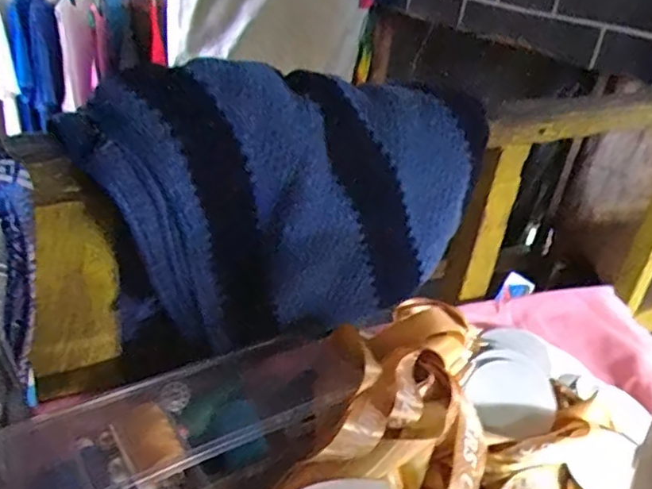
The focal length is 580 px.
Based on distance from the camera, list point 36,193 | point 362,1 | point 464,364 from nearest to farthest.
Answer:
point 36,193
point 464,364
point 362,1

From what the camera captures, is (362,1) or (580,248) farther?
(580,248)

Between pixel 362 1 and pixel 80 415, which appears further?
pixel 362 1

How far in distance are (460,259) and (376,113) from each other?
0.832ft

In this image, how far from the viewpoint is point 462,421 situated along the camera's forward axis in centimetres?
43.5

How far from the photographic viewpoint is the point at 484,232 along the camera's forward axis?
635 mm

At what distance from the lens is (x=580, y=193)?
1987mm

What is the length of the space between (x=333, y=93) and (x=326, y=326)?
0.19 meters

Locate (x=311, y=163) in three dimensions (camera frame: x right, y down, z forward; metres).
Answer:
(-0.011, -0.060, 0.428)

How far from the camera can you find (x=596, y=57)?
85.6 cm

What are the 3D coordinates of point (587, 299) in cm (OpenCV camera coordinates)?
(31.3, 6.6, 69.0)

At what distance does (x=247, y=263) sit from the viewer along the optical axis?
447 mm

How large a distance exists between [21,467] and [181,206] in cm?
20.3

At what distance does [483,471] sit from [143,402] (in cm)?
25.5

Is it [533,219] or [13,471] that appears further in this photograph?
[533,219]

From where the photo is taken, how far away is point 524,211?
84.40 inches

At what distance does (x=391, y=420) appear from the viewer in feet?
1.36

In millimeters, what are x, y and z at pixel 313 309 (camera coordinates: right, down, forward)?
(-10, 54, 478)

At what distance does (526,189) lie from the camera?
208.3cm

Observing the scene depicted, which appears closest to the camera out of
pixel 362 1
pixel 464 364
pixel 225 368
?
pixel 225 368

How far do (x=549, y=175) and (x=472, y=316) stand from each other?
1.57 m

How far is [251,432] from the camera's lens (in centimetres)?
36.8

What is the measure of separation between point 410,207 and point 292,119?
123 mm
